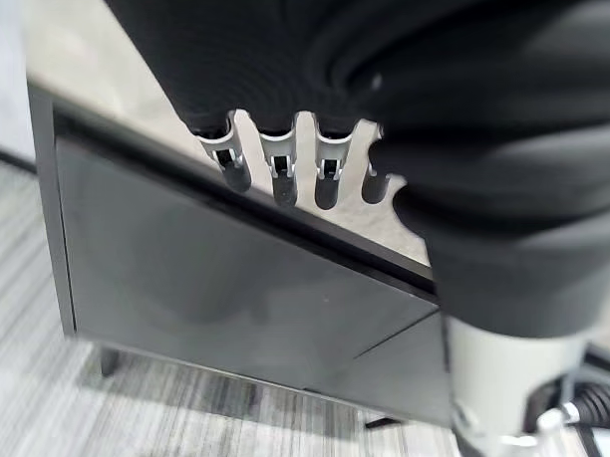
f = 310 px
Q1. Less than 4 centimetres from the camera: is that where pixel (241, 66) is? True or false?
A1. false

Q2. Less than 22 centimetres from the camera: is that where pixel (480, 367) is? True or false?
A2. true

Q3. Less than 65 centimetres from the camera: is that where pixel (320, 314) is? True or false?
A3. true

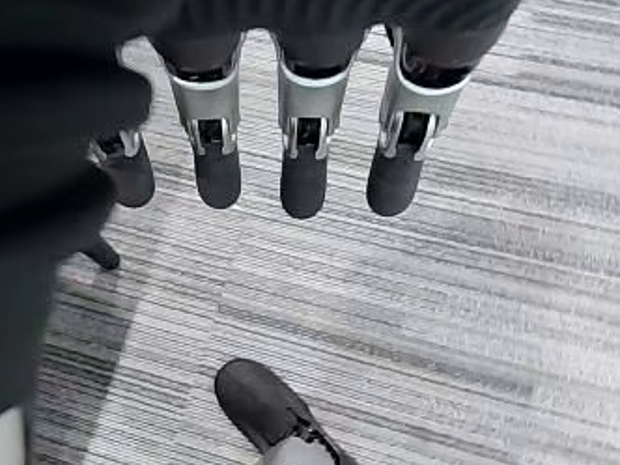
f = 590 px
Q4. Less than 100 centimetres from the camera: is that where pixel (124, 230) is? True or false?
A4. true

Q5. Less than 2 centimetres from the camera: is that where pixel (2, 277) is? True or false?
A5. false

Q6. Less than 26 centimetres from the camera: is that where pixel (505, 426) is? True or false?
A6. false

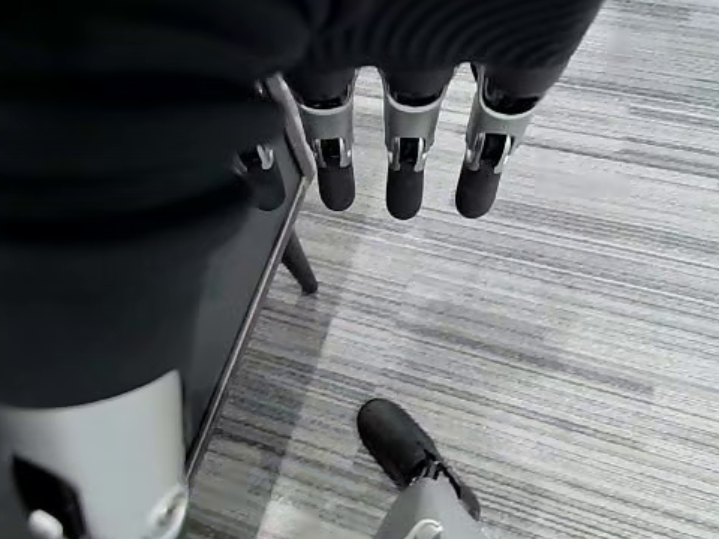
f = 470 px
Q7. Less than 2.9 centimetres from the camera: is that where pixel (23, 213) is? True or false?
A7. false

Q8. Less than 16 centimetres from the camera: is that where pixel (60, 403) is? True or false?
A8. true

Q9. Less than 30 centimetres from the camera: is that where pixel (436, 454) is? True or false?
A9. false

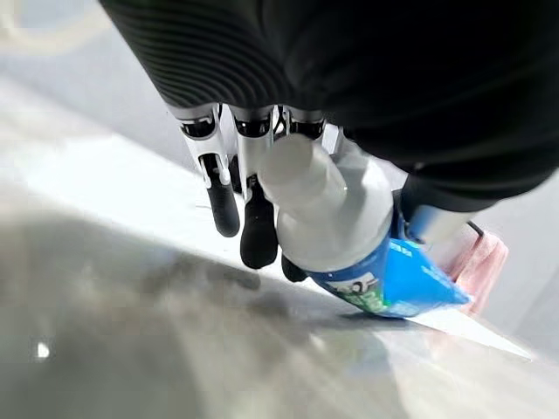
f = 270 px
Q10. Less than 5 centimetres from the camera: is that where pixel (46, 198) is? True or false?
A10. false

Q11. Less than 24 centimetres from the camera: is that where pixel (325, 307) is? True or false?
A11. true

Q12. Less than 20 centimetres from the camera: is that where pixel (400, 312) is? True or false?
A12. true

